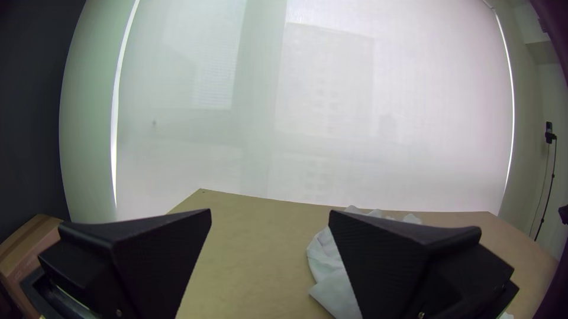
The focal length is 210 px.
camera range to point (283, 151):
0.569 m
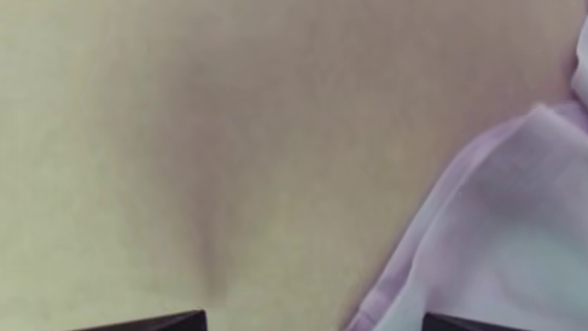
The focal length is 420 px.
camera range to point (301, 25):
0.134 m
